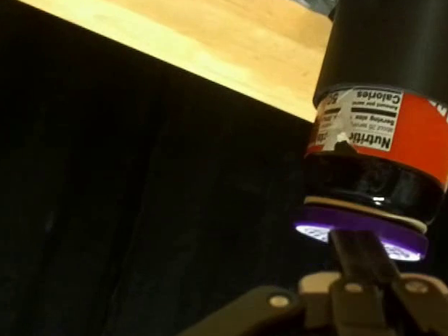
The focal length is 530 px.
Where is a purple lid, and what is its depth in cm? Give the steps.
Position in the image: (320, 219)
Edges: (298, 215), (427, 248)
Apparent size = sqrt((427 - 298)**2 + (248 - 215)**2) = 133 px
True size ~ 6.3 cm
Depth = focal length * true size / apparent size = 530 * 6.3 / 133 = 25.1 cm
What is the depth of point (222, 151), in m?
0.759
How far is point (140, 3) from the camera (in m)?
0.379
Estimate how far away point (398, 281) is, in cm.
13.3
